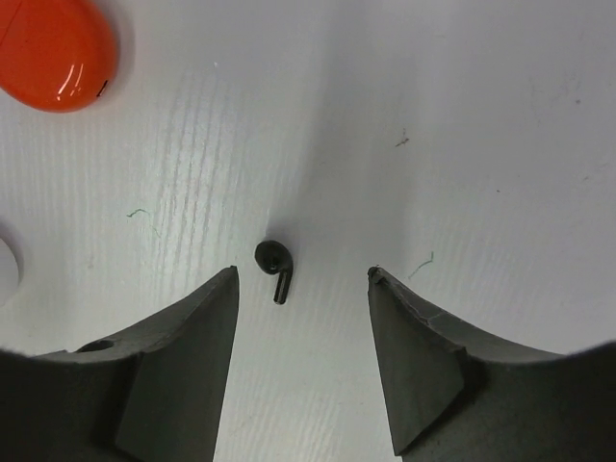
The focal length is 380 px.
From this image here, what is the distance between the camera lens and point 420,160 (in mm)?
161

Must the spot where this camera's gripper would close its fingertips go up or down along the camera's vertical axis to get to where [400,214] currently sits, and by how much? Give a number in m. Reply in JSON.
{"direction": "up", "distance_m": 0.025}

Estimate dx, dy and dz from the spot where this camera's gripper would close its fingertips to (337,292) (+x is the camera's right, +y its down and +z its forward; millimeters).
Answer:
(16, 12, 33)

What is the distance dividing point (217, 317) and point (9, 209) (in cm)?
13.8

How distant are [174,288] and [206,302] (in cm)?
9.1

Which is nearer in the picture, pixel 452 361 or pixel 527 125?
pixel 452 361

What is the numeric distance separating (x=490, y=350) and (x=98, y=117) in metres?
0.170

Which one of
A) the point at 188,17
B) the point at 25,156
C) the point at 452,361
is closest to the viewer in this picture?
the point at 452,361

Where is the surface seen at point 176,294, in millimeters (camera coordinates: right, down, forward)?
(-65, 31, 186)

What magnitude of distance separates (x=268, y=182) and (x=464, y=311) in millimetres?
113

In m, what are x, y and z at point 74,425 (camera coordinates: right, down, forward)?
(-0.030, 0.025, 0.048)

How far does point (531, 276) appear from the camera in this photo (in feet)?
0.576

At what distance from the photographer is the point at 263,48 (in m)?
0.150

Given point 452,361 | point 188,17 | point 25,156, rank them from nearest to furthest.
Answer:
point 452,361, point 188,17, point 25,156

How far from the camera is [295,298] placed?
0.605ft

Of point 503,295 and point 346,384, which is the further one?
point 346,384

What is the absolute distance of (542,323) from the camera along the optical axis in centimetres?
18.3

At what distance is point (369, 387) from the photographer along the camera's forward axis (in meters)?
0.199

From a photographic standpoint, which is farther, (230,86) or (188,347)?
(230,86)

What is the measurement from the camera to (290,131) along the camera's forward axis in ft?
0.523

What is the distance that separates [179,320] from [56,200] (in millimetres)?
125

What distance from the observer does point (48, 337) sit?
0.198m

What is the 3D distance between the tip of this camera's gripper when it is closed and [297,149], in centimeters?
5.4

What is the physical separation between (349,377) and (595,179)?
14.7 centimetres

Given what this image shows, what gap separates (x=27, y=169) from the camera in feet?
0.556

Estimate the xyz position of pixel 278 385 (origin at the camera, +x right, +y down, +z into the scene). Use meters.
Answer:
(-0.016, 0.082, 0.201)

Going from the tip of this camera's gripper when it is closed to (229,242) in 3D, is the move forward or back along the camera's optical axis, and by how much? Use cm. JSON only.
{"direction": "forward", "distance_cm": 2.7}
